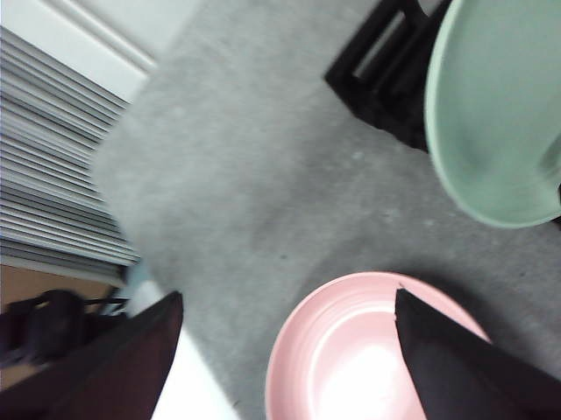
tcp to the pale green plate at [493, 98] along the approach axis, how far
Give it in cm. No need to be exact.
16 centimeters

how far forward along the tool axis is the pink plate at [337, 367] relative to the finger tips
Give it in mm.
176 millimeters

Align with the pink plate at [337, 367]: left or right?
Right

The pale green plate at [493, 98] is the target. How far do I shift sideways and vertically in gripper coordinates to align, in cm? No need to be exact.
13 centimeters to the right, then 5 centimeters up

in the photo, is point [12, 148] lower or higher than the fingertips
Higher

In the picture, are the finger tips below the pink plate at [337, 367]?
No

